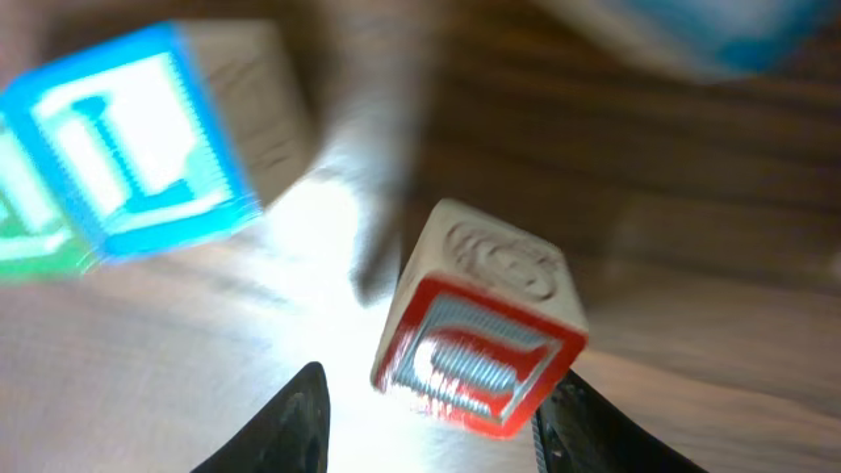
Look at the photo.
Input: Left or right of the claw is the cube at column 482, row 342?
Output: right
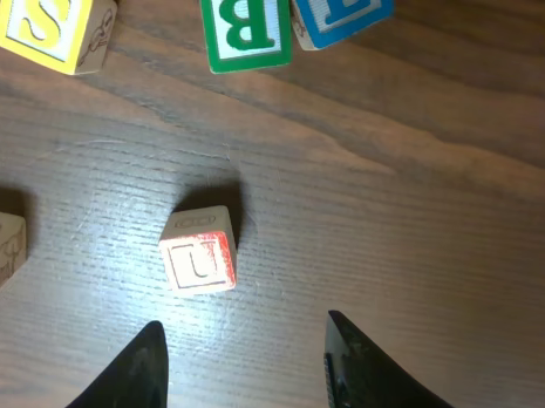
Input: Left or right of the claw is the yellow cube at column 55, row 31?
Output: left
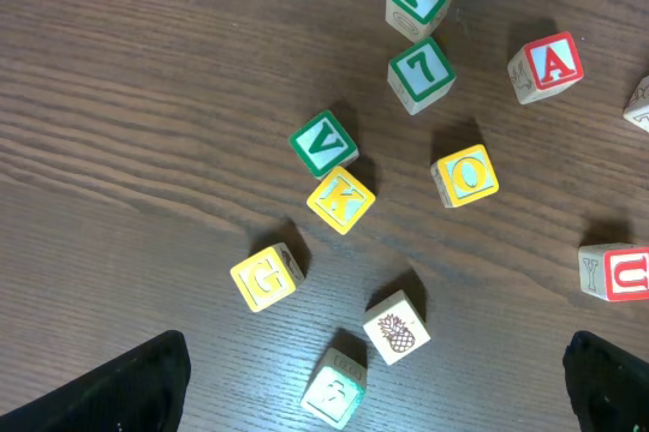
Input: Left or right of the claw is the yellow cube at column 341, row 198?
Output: left
